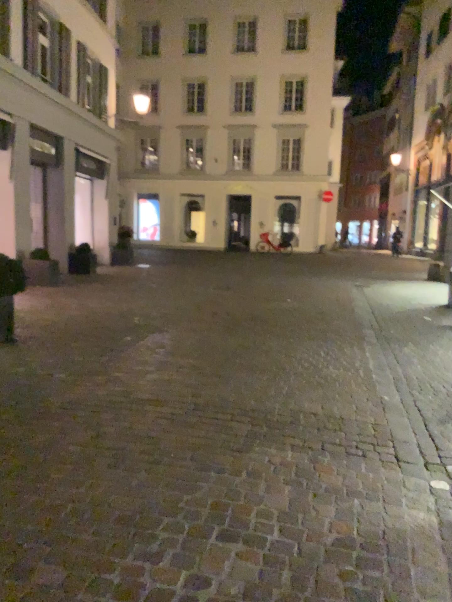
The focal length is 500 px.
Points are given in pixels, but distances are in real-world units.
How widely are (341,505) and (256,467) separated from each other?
0.52 meters

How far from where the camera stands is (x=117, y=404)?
145 inches

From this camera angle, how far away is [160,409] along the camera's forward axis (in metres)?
3.62

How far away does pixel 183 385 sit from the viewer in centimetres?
412

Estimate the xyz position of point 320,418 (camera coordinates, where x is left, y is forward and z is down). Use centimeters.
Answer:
(-67, 358, 88)

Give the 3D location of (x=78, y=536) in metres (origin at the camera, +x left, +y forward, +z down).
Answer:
(0.64, 2.18, 1.04)

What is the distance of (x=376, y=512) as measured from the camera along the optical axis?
8.04ft

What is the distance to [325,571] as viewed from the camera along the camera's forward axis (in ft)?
6.66

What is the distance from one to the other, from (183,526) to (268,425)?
1.26 metres

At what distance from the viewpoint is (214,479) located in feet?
8.77

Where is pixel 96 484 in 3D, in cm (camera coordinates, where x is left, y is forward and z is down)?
(66, 259, 98)

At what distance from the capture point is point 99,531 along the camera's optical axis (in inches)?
87.0

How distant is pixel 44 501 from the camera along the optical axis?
2.44 m

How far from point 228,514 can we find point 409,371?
9.88ft

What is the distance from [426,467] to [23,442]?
7.90 ft

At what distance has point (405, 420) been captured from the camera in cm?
364
